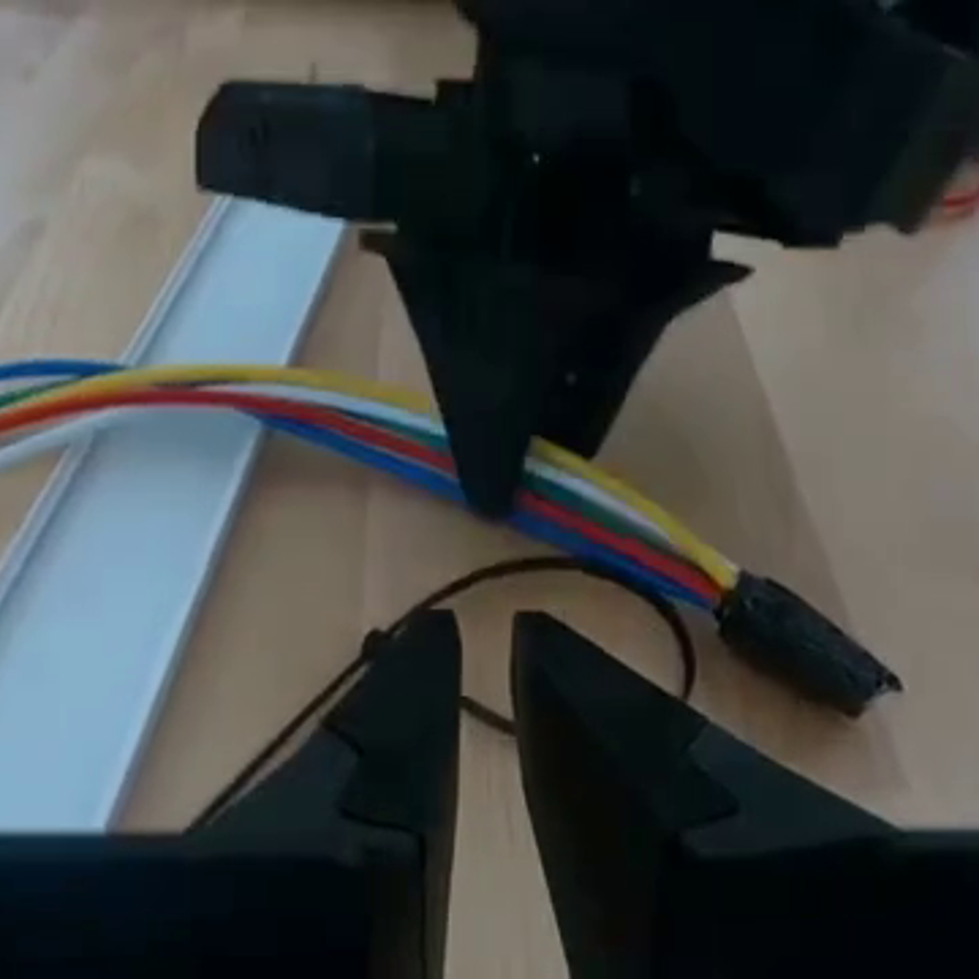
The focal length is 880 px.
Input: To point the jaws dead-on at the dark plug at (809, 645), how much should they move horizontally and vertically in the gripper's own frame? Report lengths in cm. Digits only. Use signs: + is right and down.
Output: +8.4, +5.0
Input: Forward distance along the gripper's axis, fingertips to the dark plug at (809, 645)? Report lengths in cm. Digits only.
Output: 9.0
